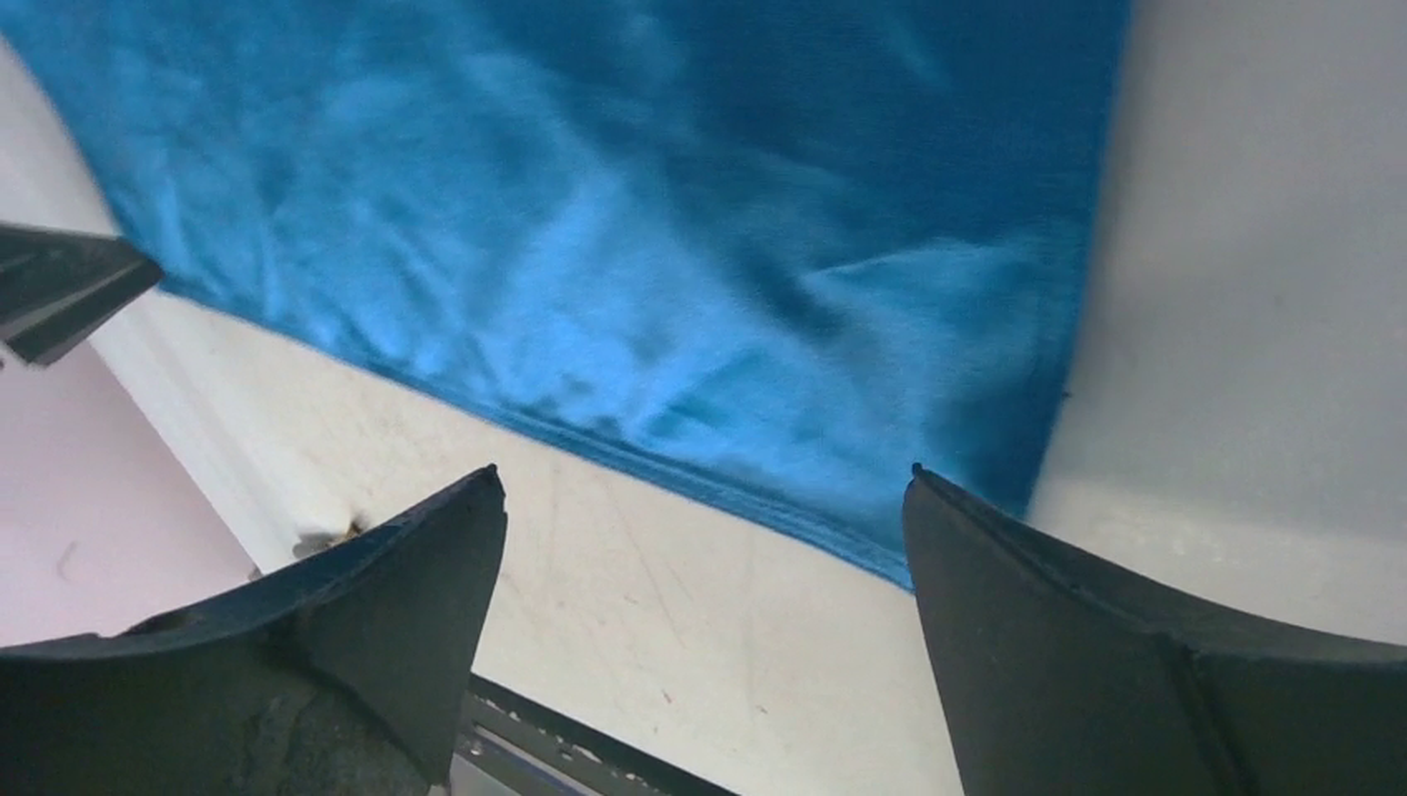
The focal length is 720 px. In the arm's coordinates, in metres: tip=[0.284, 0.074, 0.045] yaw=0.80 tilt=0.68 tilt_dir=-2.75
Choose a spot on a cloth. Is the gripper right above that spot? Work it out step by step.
Cloth: pixel (691, 228)
Spot straight below the gripper: (786, 400)
Gap right in the picture ≈ -0.027 m
Gap up in the picture ≈ 0.038 m
Picture right, in the arm's axes = (cos(yaw), sin(yaw)) = (cos(0.80), sin(0.80)) = (0.697, 0.717)
Picture up, in the arm's axes = (-sin(yaw), cos(yaw)) = (-0.717, 0.697)
Move = gap right · picture right + gap up · picture up = -0.027 · (0.697, 0.717) + 0.038 · (-0.717, 0.697) = (-0.046, 0.007) m
Goal = tip + move = (0.284, 0.074) + (-0.046, 0.007) = (0.238, 0.081) m
Distance to move = √((-0.046)² + 0.007²) = 0.047 m
Lined up (within 0.02 m)? 0.047 ≥ 0.02, so no
